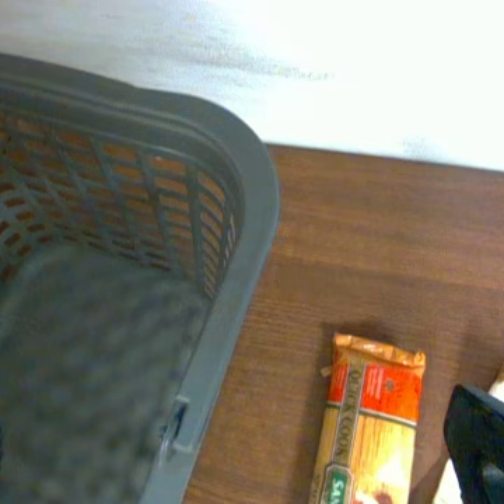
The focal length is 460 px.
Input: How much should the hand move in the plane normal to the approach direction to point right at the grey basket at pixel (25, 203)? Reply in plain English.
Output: Move the gripper 195 mm left and 79 mm down.
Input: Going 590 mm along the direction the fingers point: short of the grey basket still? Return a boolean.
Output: false
